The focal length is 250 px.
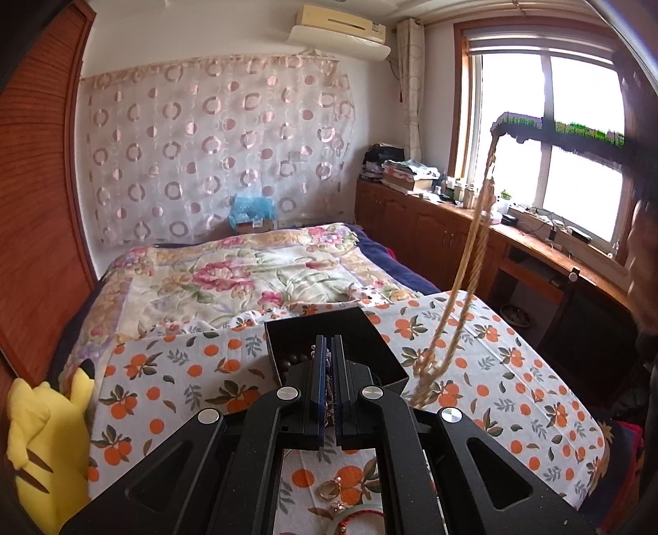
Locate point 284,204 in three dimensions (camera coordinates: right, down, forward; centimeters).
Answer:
(-37.5, -64.6, 207.6)

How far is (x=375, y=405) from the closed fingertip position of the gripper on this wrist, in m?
0.061

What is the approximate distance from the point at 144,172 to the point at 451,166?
241.9 centimetres

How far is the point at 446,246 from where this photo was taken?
4.912ft

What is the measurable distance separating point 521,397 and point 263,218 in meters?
1.971

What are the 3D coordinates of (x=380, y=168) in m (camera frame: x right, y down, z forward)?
(0.447, -0.956, 2.005)

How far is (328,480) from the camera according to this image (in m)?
0.189

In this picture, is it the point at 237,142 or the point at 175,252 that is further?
the point at 237,142

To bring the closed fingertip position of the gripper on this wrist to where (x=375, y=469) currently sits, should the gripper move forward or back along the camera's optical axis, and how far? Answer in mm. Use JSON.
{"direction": "forward", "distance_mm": 69}

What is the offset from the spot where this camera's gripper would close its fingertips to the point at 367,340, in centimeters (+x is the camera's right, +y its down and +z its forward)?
(5.0, 4.3, 18.7)

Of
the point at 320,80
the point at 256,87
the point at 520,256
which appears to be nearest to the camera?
the point at 520,256

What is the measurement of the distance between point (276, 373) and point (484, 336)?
1.149ft

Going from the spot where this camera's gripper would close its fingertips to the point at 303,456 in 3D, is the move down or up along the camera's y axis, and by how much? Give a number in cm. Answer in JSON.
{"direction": "down", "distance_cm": 14.3}

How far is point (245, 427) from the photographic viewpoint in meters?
0.061

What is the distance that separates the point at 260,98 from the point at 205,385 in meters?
2.040

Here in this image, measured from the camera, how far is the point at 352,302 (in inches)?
31.08

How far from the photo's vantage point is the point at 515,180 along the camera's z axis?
134.3cm

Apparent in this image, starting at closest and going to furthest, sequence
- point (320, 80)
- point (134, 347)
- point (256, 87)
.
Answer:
point (134, 347) < point (256, 87) < point (320, 80)

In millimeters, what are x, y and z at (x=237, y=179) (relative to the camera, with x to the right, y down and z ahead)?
(-734, -810, 1832)

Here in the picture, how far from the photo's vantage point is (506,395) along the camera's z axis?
0.268 metres

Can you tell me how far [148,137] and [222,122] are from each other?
602 millimetres

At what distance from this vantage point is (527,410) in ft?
0.788

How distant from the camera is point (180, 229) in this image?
1.779 m

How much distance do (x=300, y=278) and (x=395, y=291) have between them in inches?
15.56

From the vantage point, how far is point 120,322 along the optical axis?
643 mm

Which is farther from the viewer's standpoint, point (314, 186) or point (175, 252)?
point (314, 186)

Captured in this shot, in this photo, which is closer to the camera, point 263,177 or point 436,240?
point 436,240
